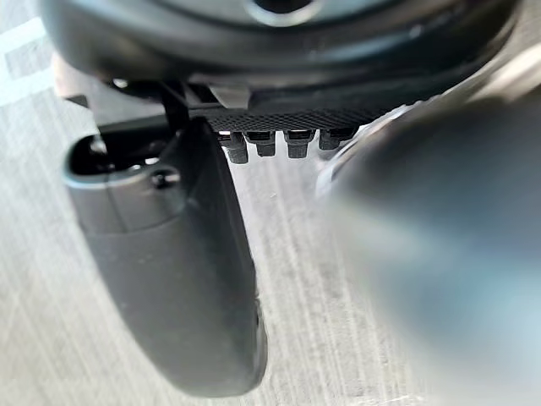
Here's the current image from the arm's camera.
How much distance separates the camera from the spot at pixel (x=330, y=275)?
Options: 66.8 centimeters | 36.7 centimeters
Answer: 66.8 centimeters
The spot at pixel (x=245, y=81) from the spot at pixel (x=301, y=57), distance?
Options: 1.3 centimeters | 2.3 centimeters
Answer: 1.3 centimeters
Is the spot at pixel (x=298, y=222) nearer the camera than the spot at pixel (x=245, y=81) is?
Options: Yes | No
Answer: No
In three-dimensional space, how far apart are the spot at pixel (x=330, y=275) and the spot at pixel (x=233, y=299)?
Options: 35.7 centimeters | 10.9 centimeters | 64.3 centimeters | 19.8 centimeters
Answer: 64.3 centimeters
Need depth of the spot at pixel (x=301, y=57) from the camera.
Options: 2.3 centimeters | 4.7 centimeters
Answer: 4.7 centimeters
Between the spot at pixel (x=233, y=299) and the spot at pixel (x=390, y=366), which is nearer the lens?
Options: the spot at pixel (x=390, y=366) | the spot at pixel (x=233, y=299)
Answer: the spot at pixel (x=233, y=299)
